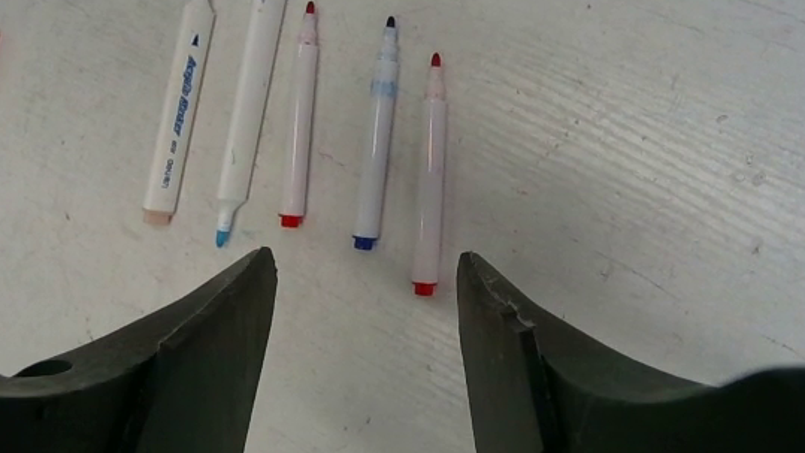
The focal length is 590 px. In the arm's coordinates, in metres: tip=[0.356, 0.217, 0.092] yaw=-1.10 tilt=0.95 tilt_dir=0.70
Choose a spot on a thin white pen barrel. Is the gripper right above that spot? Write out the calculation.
Thin white pen barrel: at (306, 59)
Spot straight below the gripper: (431, 251)
Error right in the picture ≈ -0.048 m
Error up in the picture ≈ 0.074 m
Picture right, in the arm's axes = (cos(yaw), sin(yaw)) = (cos(-1.10), sin(-1.10)) = (0.454, -0.891)
Picture up, in the arm's axes = (-sin(yaw), cos(yaw)) = (0.891, 0.454)
Move = error right * picture right + error up * picture up = -0.048 * (0.454, -0.891) + 0.074 * (0.891, 0.454) = (0.044, 0.076) m
Target = tip + move = (0.356, 0.217) + (0.044, 0.076) = (0.400, 0.293) m
Distance to move = sqrt(0.044^2 + 0.076^2) = 0.088 m
Lined up (within 0.02 m)? 0.088 >= 0.02, so no
